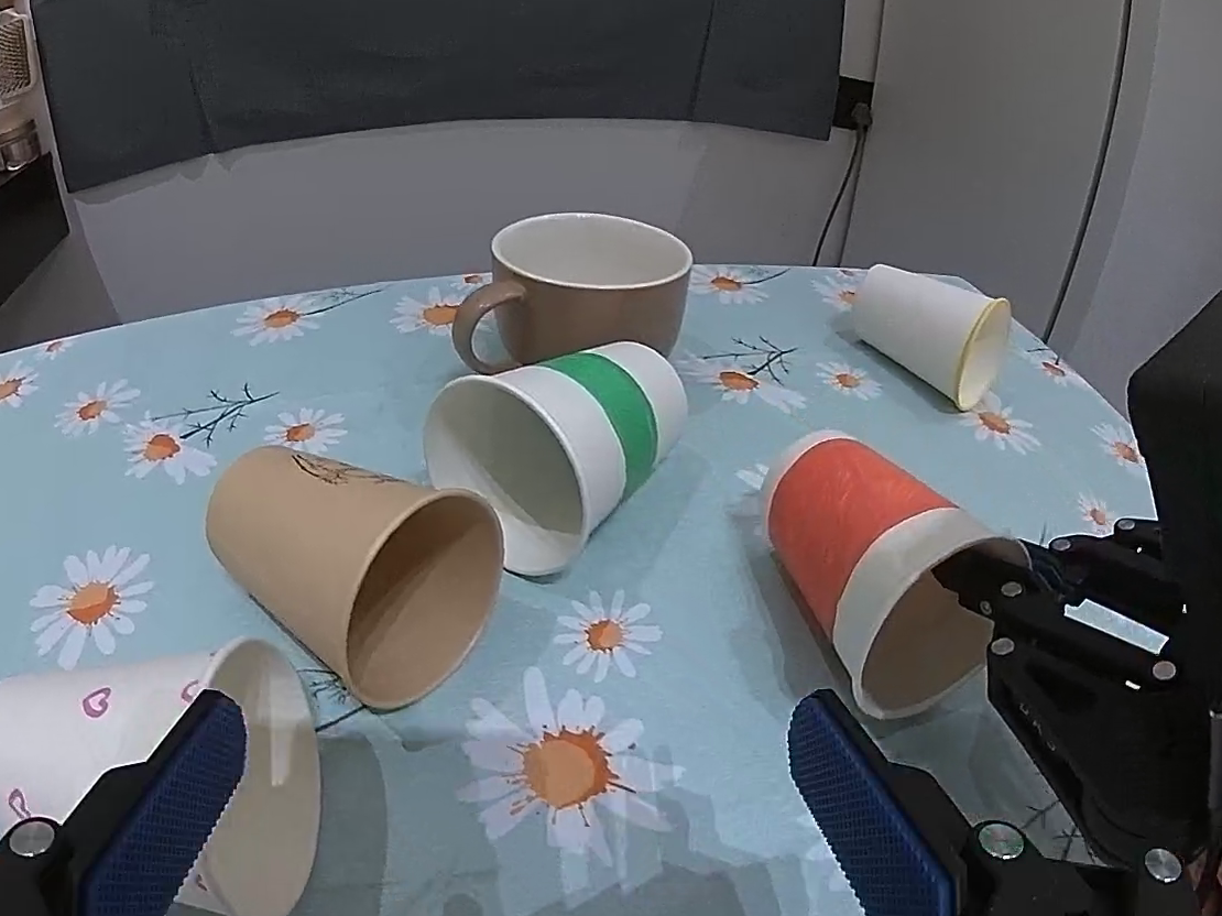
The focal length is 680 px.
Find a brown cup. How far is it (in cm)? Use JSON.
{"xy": [340, 587], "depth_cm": 17.0}
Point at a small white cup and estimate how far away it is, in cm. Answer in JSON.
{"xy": [555, 443], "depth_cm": 21.3}
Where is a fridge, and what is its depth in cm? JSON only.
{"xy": [1056, 209], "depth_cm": 55.9}
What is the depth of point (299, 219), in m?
0.868
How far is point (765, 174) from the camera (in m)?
0.924
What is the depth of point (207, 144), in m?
0.762
